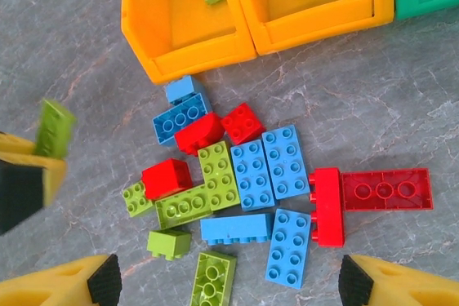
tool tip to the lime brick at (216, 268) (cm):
22
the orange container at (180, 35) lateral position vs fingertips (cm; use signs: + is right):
-6
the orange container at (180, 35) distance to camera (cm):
38
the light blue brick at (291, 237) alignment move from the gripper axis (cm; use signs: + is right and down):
(5, 12)
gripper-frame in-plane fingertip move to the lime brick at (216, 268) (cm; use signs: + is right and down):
(-1, 16)
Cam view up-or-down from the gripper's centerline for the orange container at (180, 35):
up
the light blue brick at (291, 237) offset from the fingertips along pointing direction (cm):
15
